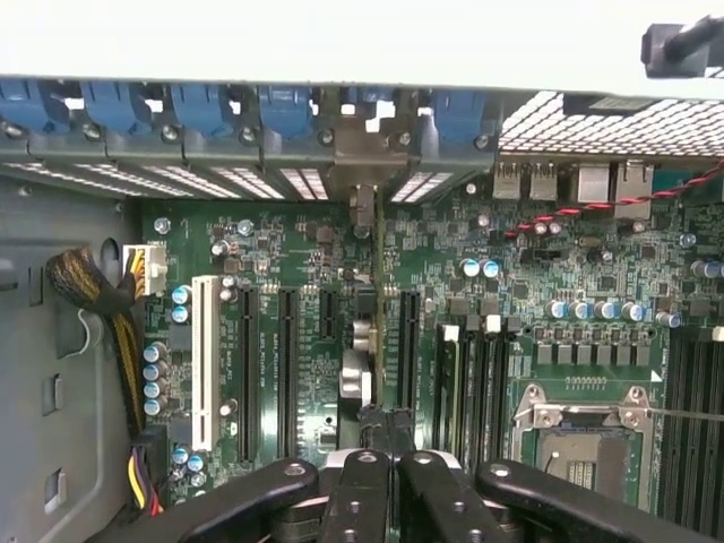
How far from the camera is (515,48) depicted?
0.246ft

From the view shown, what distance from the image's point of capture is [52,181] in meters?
0.15

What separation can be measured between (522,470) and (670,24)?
9.2 centimetres

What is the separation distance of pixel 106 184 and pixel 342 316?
119mm

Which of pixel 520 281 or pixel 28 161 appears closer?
pixel 28 161

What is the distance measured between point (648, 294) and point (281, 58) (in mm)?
232

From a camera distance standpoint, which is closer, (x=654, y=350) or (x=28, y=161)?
(x=28, y=161)

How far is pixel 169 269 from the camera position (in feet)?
0.73

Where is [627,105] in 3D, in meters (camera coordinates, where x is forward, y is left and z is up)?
(0.090, -0.055, 0.035)

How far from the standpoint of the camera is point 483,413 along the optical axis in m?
0.23

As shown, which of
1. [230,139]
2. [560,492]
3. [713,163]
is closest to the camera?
[560,492]

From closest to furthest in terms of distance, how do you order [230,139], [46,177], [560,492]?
[560,492] → [230,139] → [46,177]

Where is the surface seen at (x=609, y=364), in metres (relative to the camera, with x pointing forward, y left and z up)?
(0.228, -0.128, -0.045)

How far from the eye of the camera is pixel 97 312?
165 millimetres

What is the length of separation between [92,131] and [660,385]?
0.902 ft

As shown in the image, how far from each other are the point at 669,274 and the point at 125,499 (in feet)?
0.99

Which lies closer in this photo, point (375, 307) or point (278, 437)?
point (375, 307)

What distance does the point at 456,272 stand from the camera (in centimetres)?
22.8

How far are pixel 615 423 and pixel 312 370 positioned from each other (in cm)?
16.3

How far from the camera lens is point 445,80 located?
0.07m

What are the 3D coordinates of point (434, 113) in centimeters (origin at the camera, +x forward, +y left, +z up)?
(10.8, -1.8, 4.0)

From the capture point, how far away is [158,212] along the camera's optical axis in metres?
0.22

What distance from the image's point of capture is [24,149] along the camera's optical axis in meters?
0.11
